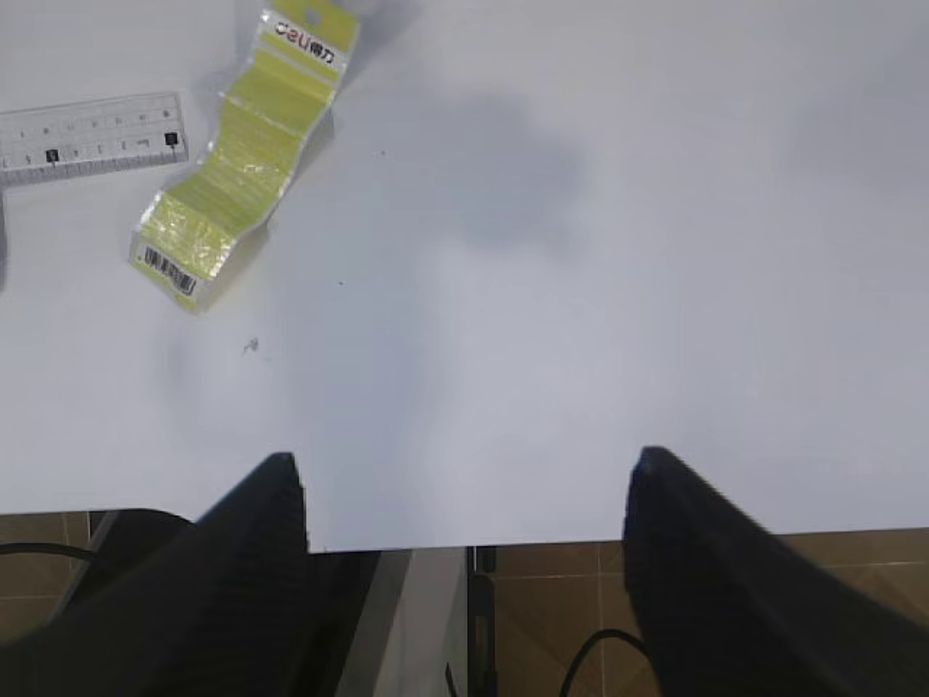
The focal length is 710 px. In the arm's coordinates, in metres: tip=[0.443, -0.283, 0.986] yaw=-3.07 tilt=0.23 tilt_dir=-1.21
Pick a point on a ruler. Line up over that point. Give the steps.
Ruler: pixel (84, 138)
Where the gripper would land: (482, 288)
Error right in the picture: about -0.172 m
Error up in the picture: about 0.064 m
Picture right, in the arm's axes = (cos(yaw), sin(yaw)) = (cos(-3.07), sin(-3.07)) = (-0.997, -0.072)
Picture up, in the arm's axes = (-sin(yaw), cos(yaw)) = (0.072, -0.997)
Move = error right * picture right + error up * picture up = -0.172 * (-0.997, -0.072) + 0.064 * (0.072, -0.997) = (0.176, -0.051) m
Goal = tip + move = (0.443, -0.283) + (0.176, -0.051) = (0.619, -0.334) m
Distance to move = sqrt(0.176^2 + (-0.051)^2) = 0.183 m
Lined up to begin with (within 0.02 m)? 0.183 >= 0.02, so no
